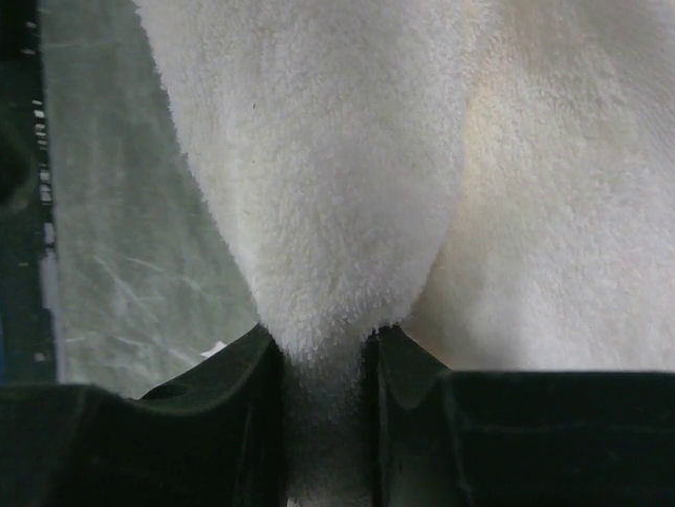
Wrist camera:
how far pixel (124, 196) from pixel (476, 33)
(A) 31.1 in (B) 14.6 in (C) 66.2 in (D) 6.9 in
Answer:
D
What is the distance between the camera and pixel (254, 160)?
(A) 7.9 in (B) 4.0 in
Answer:
B
How far off is pixel (527, 144) from whoever took this picture?
(A) 2.7 in (B) 4.5 in
Answer:
B
how far away is pixel (226, 121) from the camera in this shot
(A) 27.7 in (B) 14.6 in (C) 4.1 in (D) 7.7 in
Answer:
C
From this vantage point, how far off is pixel (124, 196)?
(A) 8.6 in (B) 3.4 in (C) 5.4 in
Answer:
A
From where this photo was taken, how far away is pixel (258, 112)?
(A) 15.7 in (B) 4.0 in (C) 31.1 in (D) 7.9 in
Answer:
B
What is the direct line distance between pixel (190, 302) and pixel (527, 144)?
(A) 6.1 in (B) 10.9 in
Answer:
A
